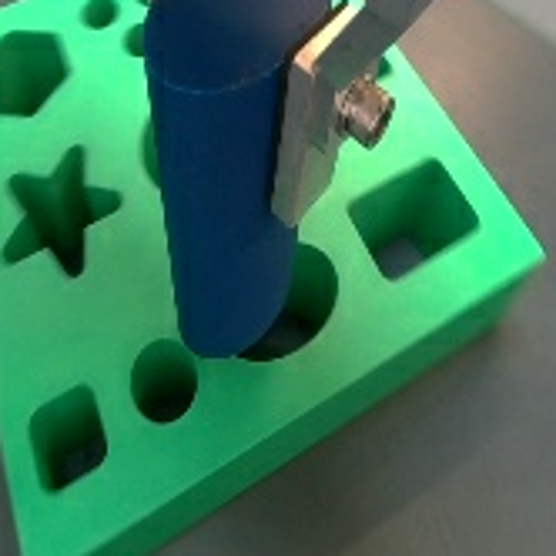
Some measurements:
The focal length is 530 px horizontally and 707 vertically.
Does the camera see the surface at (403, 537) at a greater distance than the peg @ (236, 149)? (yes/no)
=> Yes.
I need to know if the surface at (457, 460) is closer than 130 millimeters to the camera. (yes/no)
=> No.
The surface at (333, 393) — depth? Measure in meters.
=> In this image, the depth of the surface at (333, 393) is roughly 0.209 meters.
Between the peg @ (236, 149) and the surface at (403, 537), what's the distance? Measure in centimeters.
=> The distance separating the peg @ (236, 149) and the surface at (403, 537) is roughly 17.4 centimeters.
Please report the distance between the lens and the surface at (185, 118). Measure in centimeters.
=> The camera sees the surface at (185, 118) at a depth of 11.2 centimeters.
